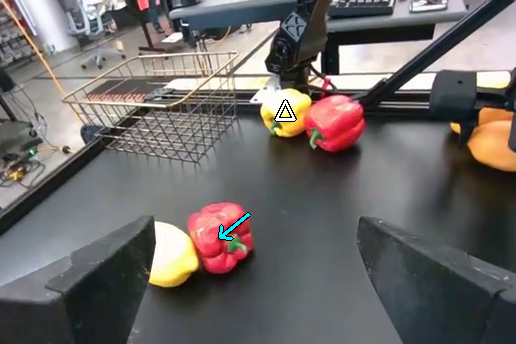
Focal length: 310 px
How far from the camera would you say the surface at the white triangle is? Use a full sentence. The surface at the white triangle has a depth from the camera of 49.7 cm.
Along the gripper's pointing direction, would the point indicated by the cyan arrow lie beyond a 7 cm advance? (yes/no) Yes.
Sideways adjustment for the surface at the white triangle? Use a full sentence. Measured left/right from the fingertips, the surface at the white triangle sits 7.7 cm to the right.
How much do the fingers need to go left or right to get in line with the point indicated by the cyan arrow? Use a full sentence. The side-to-side move that centers the gripper on the point indicated by the cyan arrow is 2.1 cm to the left.
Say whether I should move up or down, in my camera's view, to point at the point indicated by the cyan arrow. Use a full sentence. From the wrist cam's viewpoint, getting the tool on the point indicated by the cyan arrow means going down.
